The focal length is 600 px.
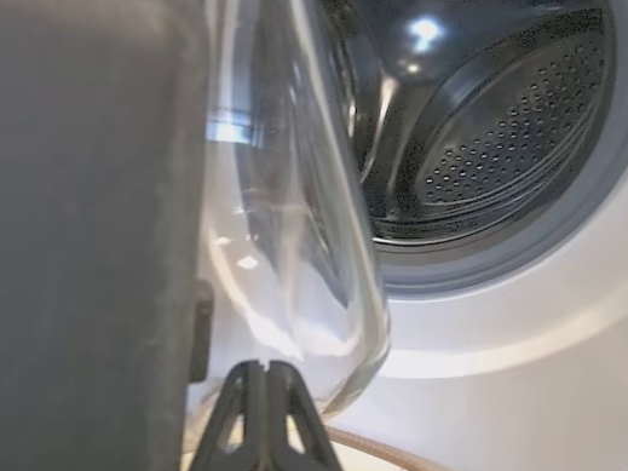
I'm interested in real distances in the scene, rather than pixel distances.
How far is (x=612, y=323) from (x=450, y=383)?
144 millimetres

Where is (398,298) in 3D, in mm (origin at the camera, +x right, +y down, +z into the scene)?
(76, 59, 549)

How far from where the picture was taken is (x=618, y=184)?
0.464 meters

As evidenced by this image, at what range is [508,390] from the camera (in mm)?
543

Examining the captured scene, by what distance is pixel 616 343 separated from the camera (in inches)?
19.69

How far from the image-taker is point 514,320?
0.526 m

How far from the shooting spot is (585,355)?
51.1 centimetres

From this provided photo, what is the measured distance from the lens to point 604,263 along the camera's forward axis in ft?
1.605

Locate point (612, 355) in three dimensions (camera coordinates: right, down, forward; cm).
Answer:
(24.7, 10.1, 50.6)

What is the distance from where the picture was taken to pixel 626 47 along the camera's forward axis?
0.423m

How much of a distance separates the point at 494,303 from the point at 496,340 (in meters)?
0.036

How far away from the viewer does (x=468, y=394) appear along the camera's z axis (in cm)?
55.3

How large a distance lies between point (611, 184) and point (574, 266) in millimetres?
72

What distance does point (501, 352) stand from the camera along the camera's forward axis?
536mm

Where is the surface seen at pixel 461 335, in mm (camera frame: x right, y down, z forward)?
(132, 92, 544)
